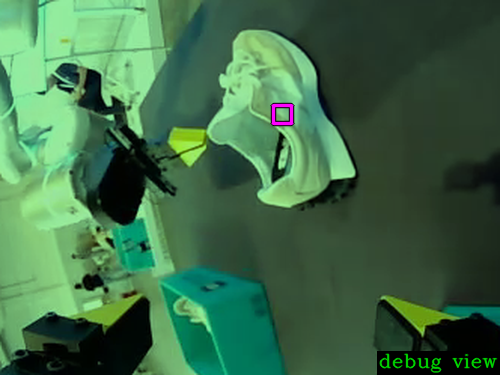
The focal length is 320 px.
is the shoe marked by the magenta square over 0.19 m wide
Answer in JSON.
{"value": false}
